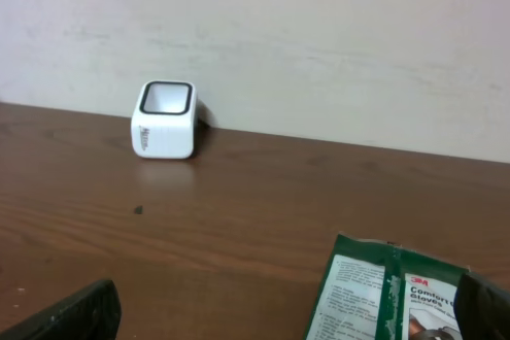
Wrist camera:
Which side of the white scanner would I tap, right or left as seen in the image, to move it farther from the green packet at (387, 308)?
right
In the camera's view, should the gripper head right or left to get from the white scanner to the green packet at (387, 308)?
right
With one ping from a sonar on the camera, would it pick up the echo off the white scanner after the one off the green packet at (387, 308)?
yes
